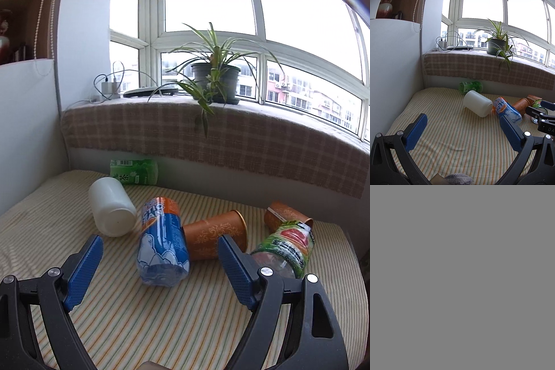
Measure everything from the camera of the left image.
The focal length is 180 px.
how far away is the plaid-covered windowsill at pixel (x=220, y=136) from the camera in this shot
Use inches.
13.5 in

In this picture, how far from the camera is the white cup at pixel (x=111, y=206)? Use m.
0.251 m

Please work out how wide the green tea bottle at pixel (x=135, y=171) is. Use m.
0.058 m

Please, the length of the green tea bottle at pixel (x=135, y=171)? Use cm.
11.2 cm

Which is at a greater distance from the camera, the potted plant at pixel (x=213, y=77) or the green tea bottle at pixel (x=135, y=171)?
the green tea bottle

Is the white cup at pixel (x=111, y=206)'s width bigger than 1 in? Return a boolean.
true

